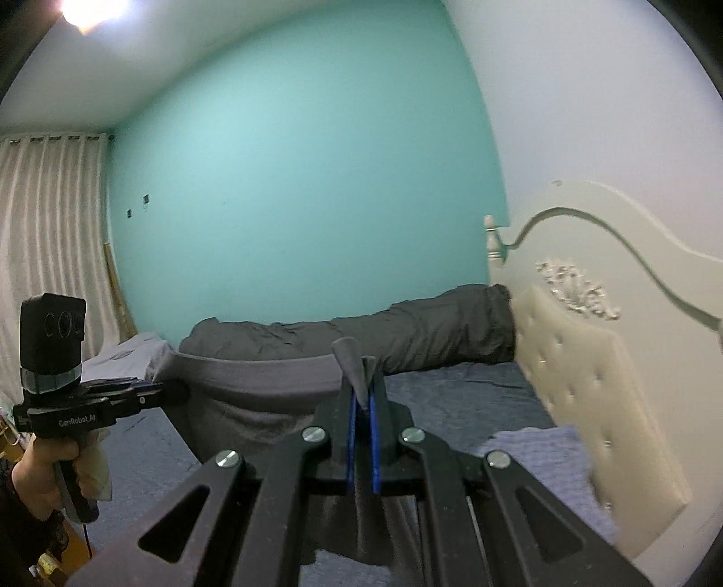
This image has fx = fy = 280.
From the camera's viewpoint, the farther of the spot at (290, 95) and the light blue cloth at (542, 446) is the spot at (290, 95).
From the camera's viewpoint, the farther of the spot at (403, 371) and the grey garment at (253, 388) is the spot at (403, 371).
From the camera's viewpoint, the farther of the spot at (282, 85) and the spot at (572, 330) is the spot at (282, 85).
From the camera's viewpoint, the farther of the spot at (190, 394) and the spot at (349, 76) is the spot at (349, 76).
distance from the light blue cloth at (542, 446) to the grey garment at (253, 388) is roughly 386 millimetres
The scene depth at the spot at (246, 254) is 1420 millimetres.
